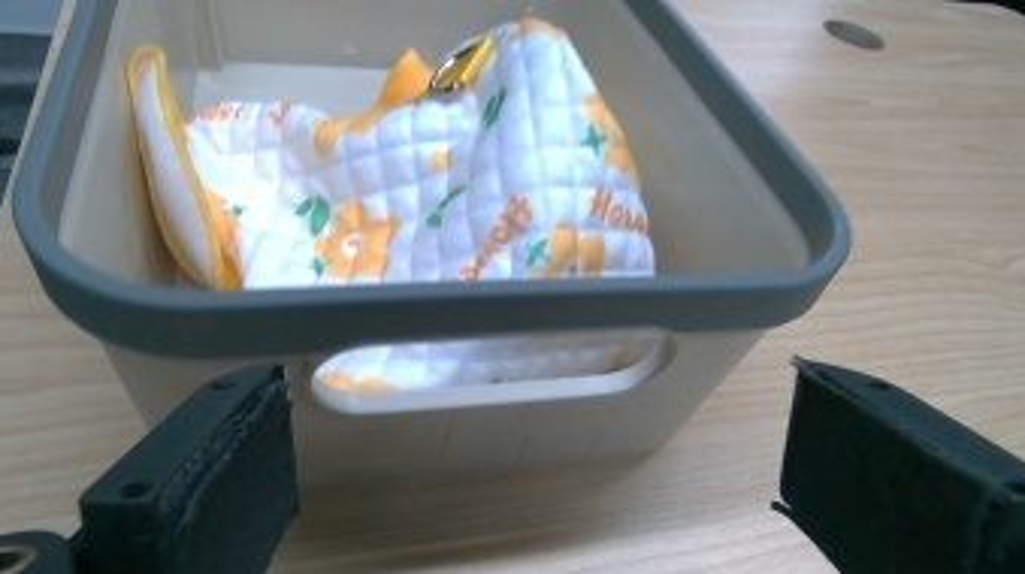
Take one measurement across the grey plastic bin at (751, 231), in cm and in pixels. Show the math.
Actual span ≈ 18.1 cm
Opposite edges: (25, 241), (848, 241)
Span in pixels = 848 − 25 = 823 px
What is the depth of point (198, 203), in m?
0.189
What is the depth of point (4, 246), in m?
0.233
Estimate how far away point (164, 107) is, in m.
0.183
